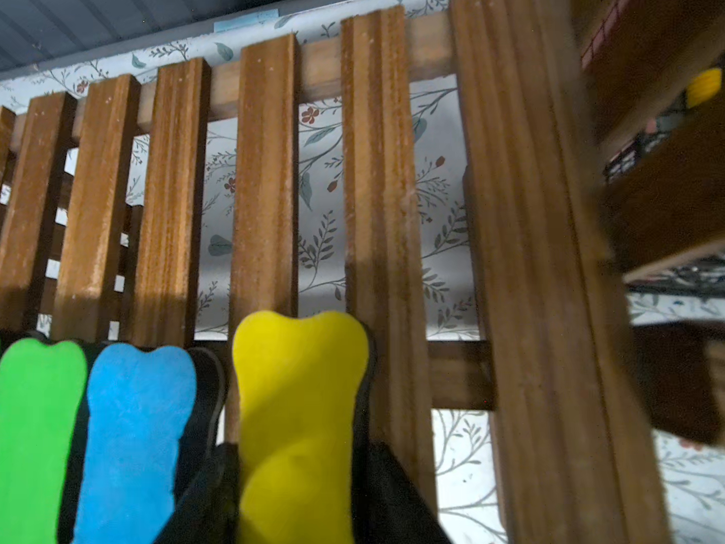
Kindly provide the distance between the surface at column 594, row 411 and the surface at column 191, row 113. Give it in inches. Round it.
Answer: roughly 6 in
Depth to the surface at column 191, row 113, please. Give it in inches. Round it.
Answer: 5 in, roughly.
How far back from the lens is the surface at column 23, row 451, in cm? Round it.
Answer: Around 9 cm.
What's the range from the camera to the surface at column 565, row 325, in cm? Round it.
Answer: 10 cm from the camera.
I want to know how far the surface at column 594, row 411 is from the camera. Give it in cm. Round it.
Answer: 10 cm.
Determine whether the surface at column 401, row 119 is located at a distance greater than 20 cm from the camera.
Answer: no
